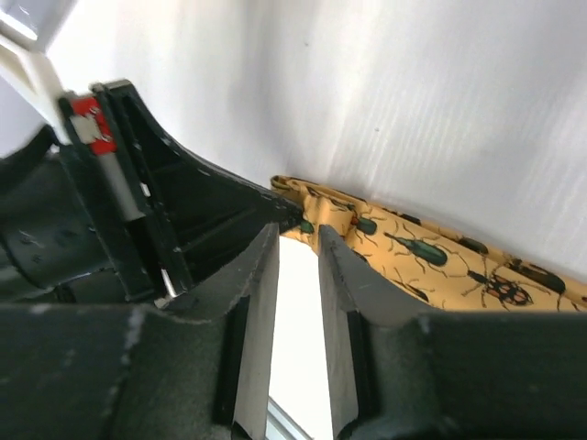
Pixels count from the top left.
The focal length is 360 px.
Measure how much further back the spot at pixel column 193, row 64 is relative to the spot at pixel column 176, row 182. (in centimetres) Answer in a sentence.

Relative to the camera, the spot at pixel column 193, row 64 is deeper than the spot at pixel column 176, row 182 by 10.8 centimeters.

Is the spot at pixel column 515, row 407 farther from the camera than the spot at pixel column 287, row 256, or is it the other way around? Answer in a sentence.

Between the spot at pixel column 515, row 407 and the spot at pixel column 287, row 256, the one lying at greater depth is the spot at pixel column 287, row 256.

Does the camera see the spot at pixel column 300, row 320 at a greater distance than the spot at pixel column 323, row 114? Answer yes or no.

Yes.

